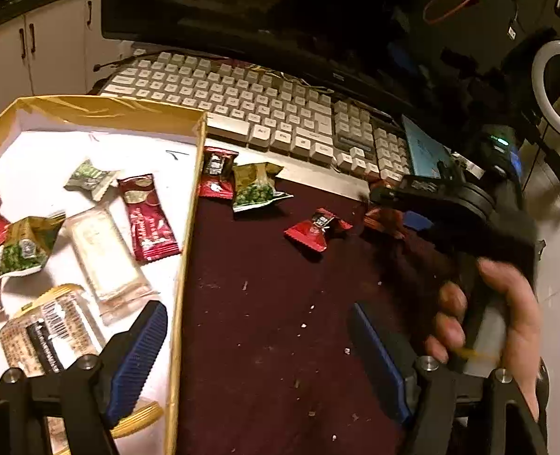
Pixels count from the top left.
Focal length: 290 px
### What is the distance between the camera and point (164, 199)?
Roughly 228 mm.

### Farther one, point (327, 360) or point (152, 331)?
Point (327, 360).

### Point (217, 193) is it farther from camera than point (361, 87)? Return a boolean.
False

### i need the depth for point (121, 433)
Roughly 114 mm.

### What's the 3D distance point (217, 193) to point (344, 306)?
Roughly 148 mm.

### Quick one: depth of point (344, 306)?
Roughly 232 mm.

